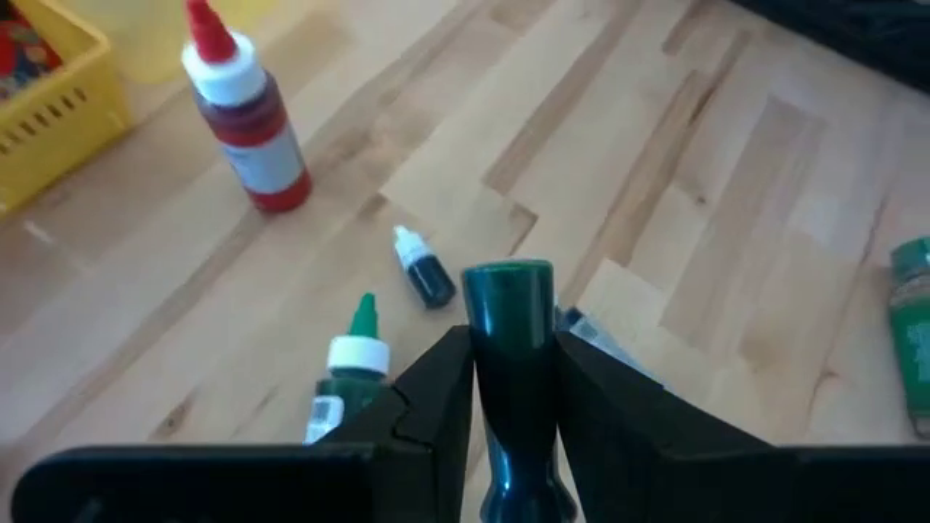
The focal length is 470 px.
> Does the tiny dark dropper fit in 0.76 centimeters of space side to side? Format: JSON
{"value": false}
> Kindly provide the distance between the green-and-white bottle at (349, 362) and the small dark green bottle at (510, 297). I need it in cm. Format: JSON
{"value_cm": 12.9}
